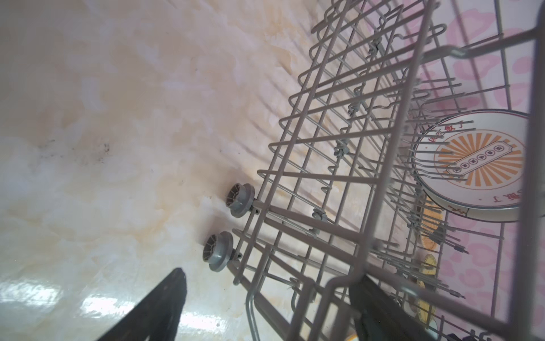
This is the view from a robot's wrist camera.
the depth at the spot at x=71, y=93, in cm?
14.3 cm
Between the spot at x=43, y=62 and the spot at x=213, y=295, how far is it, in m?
0.234 m
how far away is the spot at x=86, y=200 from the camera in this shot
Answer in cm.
14.9 cm
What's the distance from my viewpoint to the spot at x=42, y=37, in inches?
5.3 in
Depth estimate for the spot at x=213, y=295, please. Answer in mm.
207 mm
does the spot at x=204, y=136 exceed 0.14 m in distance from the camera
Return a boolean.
True
